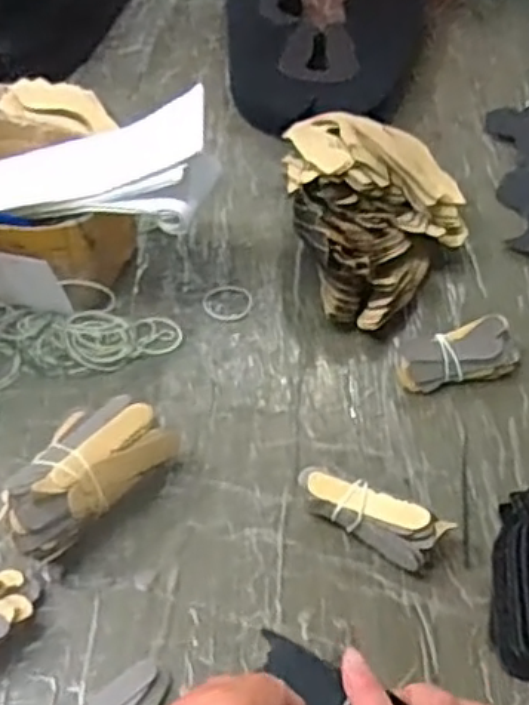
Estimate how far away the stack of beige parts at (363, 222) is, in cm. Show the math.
Edge pixels: (369, 117), (369, 332)
True span: about 19.0 cm
Span in the image = 332 - 117 = 215 px
Focal length: about 830 px
Depth = focal length * true span / span in the image = 830 * 19.0 / 215 = 73.3 cm
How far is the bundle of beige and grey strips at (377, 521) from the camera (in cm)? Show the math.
Edge pixels: (298, 477), (433, 549)
True span: about 9.7 cm
Span in the image = sqrt((433 - 298)^2 + (549 - 477)^2) = 153 px
Depth = focal length * true span / span in the image = 830 * 9.7 / 153 = 52.6 cm
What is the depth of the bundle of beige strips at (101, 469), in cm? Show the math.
Edge pixels: (11, 534), (154, 410)
True span: about 12.0 cm
Span in the image = sqrt((154 - 11)^2 + (534 - 410)^2) = 189 px
Depth = focal length * true span / span in the image = 830 * 12.0 / 189 = 52.7 cm
